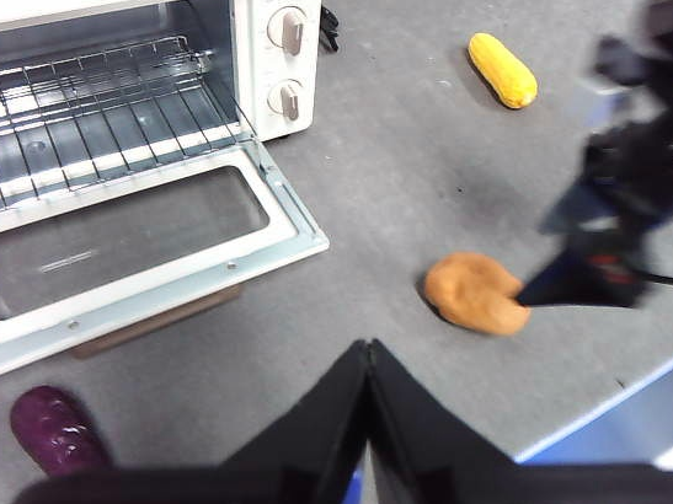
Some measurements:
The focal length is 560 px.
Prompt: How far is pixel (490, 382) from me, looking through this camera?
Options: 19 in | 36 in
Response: 19 in

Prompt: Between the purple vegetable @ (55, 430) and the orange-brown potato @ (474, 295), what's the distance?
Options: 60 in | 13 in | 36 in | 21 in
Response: 13 in

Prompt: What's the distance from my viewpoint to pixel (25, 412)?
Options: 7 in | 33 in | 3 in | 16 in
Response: 16 in

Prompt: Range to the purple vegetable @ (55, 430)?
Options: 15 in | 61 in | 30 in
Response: 15 in

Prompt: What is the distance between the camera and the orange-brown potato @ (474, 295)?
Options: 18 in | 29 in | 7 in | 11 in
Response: 18 in

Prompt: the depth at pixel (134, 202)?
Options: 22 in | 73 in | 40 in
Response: 22 in

